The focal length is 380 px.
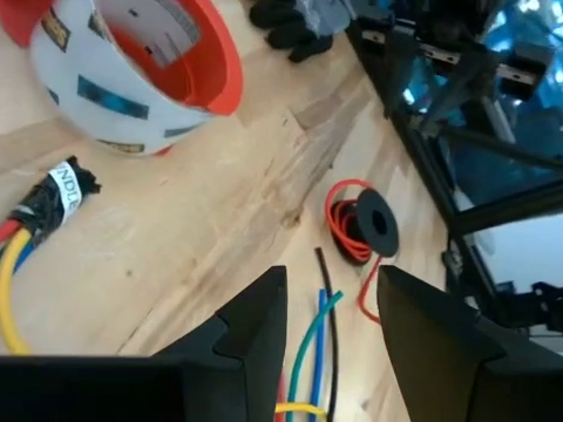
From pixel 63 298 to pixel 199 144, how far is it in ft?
0.42

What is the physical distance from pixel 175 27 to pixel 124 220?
0.373 ft

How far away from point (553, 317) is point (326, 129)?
60.6 cm

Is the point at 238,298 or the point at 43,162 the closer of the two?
the point at 238,298

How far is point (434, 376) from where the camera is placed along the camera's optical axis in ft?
0.22

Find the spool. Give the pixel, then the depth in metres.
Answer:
[368, 223], 0.340 metres

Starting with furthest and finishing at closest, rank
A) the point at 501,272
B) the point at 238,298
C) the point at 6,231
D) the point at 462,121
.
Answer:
the point at 501,272 → the point at 462,121 → the point at 6,231 → the point at 238,298

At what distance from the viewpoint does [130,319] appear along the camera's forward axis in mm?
178

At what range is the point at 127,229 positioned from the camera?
19.3 cm

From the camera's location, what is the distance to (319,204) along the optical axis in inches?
13.88

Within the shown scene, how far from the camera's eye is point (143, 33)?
22.3cm

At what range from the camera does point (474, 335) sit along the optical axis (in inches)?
2.46

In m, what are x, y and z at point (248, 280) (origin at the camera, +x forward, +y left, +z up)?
(0.248, 0.022, -0.045)

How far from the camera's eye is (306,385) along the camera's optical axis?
0.26m

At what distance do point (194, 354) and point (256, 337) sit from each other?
0.01m

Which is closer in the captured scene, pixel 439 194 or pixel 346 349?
pixel 346 349

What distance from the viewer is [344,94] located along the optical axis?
1.624 ft

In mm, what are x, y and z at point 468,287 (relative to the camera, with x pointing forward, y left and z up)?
(725, -363, -149)
